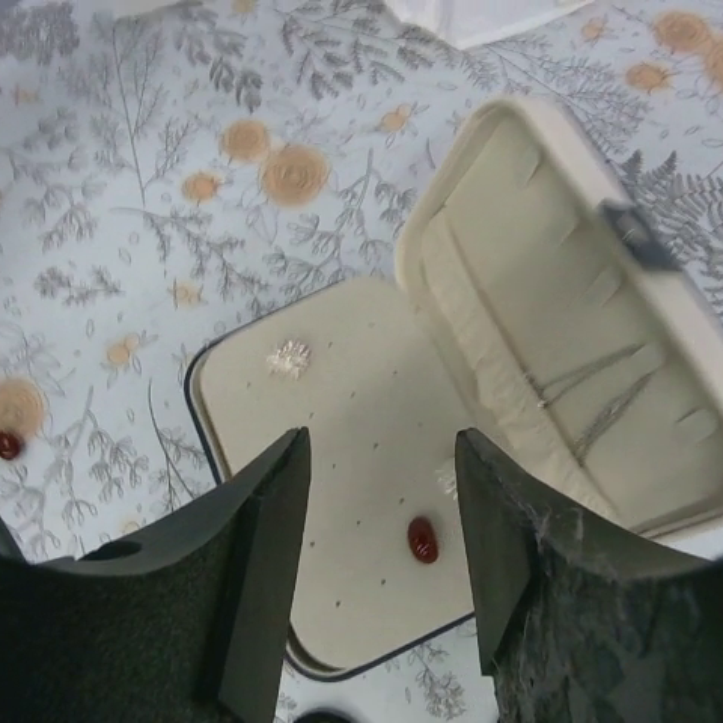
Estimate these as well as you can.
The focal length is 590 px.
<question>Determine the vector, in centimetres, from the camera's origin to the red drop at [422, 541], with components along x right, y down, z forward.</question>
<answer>1.4, 6.9, 23.5</answer>
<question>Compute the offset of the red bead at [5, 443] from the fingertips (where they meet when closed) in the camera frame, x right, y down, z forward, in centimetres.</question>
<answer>-19.5, 2.0, 15.1</answer>
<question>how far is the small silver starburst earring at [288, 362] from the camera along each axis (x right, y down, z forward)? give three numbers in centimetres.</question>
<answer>-4.4, -0.3, 26.5</answer>
